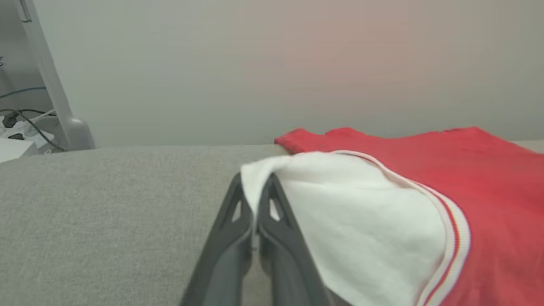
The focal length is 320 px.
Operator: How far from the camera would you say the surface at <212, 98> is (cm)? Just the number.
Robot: 56.6
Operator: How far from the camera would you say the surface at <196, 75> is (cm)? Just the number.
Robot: 53.4
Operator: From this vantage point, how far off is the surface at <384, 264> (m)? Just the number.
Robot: 0.135
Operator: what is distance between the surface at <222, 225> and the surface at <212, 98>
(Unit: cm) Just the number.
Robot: 50.7
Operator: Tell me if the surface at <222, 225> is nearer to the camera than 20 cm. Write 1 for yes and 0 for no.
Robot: 1
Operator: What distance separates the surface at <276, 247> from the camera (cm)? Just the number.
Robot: 7.4
